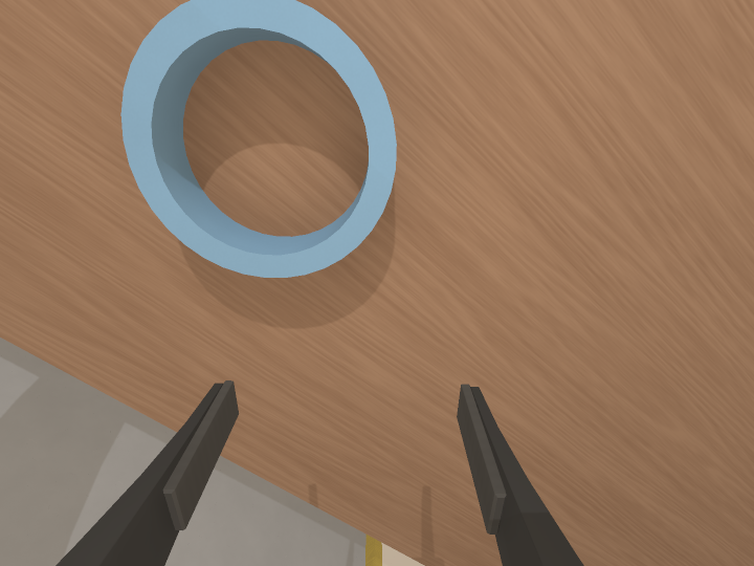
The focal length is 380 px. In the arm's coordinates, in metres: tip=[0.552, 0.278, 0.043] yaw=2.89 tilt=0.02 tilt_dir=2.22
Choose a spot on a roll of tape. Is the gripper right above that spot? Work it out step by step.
Roll of tape: at (164, 148)
Spot straight below the gripper: (358, 274)
Error right in the picture ~ -0.071 m
Error up in the picture ~ 0.058 m
Picture right, in the arm's axes = (cos(yaw), sin(yaw)) = (cos(2.89), sin(2.89)) = (-0.969, 0.249)
Picture up, in the arm's axes = (-sin(yaw), cos(yaw)) = (-0.249, -0.969)
Move = error right * picture right + error up * picture up = -0.071 * (-0.969, 0.249) + 0.058 * (-0.249, -0.969) = (0.054, -0.074) m
New position = tip + move = (0.552, 0.278) + (0.054, -0.074) = (0.606, 0.204) m
Length of the move = sqrt(0.054**2 + (-0.074)**2) = 0.092 m
Lined up (within 0.02 m)? 0.092 >= 0.02, so no
